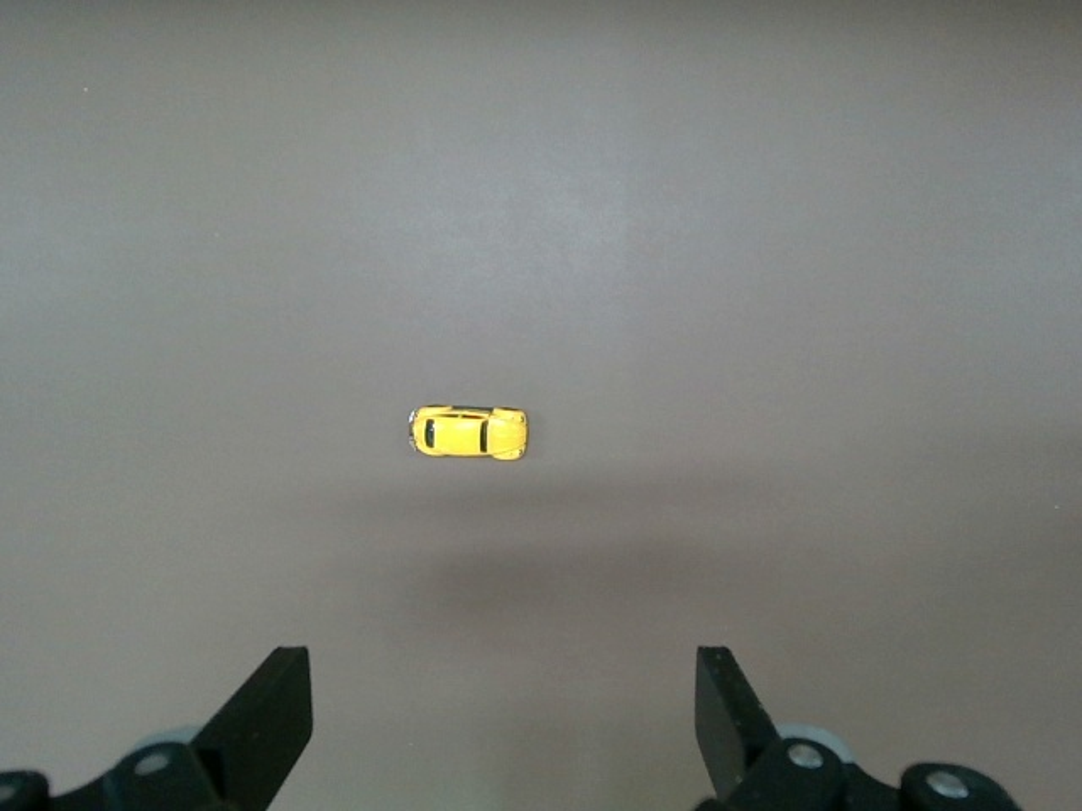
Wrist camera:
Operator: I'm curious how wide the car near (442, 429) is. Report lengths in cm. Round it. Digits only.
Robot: 5
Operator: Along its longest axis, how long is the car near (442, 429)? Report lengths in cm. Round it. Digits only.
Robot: 11
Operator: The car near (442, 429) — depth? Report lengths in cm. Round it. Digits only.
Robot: 59
